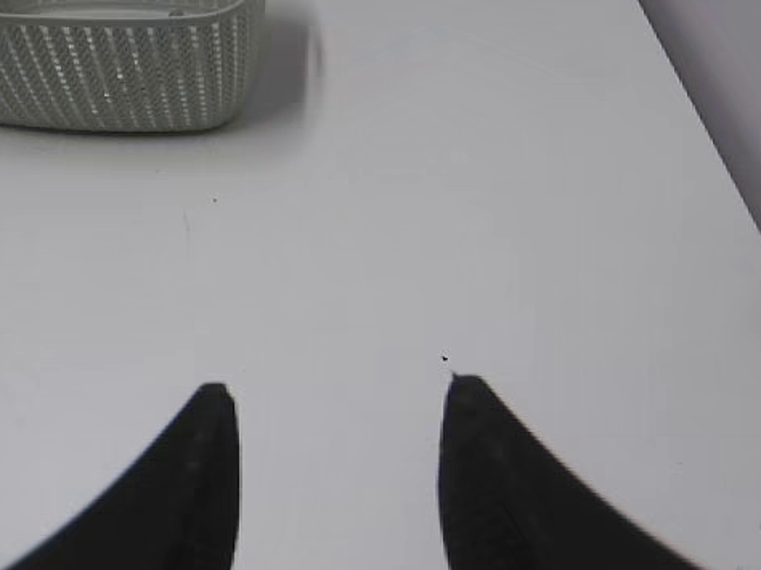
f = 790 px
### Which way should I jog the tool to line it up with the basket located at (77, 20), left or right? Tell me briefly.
Left for the basket.

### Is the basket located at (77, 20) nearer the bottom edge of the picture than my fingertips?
No.

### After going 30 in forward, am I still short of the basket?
no

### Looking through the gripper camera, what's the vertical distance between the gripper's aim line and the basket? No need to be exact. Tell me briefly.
It's 1 in up.

